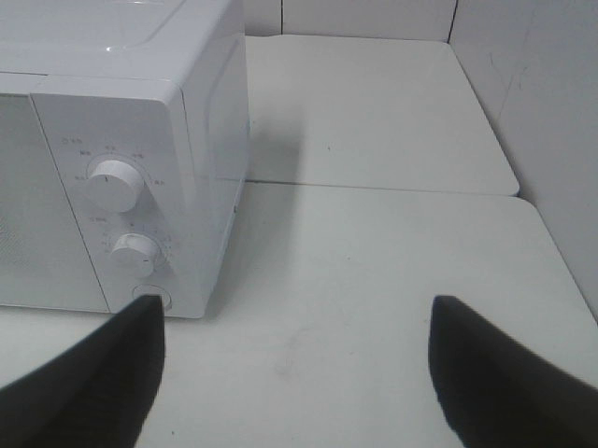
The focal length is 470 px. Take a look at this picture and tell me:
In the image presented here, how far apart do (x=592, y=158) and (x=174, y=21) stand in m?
0.459

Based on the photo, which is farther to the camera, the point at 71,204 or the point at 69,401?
the point at 71,204

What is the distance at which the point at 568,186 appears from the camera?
56.2 centimetres

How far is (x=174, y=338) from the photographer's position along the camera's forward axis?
1.509 feet

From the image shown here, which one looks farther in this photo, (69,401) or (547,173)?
(547,173)

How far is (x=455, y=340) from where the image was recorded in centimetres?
10.7

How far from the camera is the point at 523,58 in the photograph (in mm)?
694

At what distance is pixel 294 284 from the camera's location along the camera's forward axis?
20.39 inches

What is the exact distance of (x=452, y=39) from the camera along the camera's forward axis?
103.3cm

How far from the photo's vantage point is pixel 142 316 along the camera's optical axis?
101 millimetres

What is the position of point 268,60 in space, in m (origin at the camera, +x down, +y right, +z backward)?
(-0.310, -0.066, -0.996)

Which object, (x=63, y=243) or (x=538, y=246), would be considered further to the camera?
(x=538, y=246)

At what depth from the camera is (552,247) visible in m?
0.576

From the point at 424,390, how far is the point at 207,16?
394 mm

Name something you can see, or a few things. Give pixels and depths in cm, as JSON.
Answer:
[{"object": "wall", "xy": [551, 111], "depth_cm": 60.9}]

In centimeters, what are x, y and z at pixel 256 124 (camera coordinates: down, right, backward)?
(-13.6, -7.2, -78.3)

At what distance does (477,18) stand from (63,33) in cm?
76.0

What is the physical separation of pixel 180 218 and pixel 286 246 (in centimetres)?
20.5
